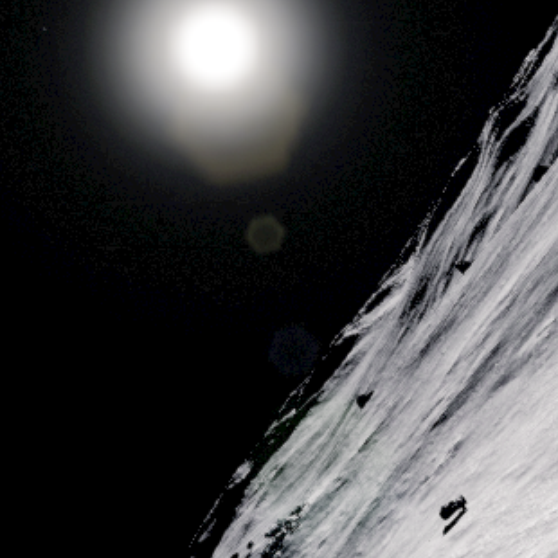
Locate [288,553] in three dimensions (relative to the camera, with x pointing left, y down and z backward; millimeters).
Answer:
(-720, 17813, -37095)

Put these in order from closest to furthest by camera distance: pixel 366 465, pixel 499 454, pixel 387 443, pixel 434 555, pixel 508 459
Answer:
1. pixel 434 555
2. pixel 508 459
3. pixel 499 454
4. pixel 387 443
5. pixel 366 465

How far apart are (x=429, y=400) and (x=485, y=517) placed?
812 inches

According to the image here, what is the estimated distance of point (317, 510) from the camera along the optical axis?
39.8 meters

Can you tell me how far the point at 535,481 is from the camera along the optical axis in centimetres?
874

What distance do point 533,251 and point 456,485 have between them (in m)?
18.3

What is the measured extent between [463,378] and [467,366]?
1.28 meters

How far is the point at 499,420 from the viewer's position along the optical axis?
14.5m

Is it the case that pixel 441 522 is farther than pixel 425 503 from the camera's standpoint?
No

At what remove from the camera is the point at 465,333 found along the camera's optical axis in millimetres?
32354

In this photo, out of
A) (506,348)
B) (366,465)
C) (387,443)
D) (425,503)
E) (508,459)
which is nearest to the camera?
(508,459)

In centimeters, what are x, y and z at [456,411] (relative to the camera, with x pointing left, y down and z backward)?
(-667, 497, -2147)

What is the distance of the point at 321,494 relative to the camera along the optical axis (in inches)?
1685

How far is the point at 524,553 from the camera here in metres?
6.37

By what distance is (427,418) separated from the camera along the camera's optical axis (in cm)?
2635

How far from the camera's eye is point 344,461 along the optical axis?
47.8 m

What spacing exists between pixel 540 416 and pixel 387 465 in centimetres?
1780

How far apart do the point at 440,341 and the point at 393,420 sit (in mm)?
7088

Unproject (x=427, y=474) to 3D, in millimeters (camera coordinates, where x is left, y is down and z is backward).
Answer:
(-4772, 6248, -18299)

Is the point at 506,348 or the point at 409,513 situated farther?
the point at 506,348

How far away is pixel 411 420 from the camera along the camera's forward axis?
99.9ft

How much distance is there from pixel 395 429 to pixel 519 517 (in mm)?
26832
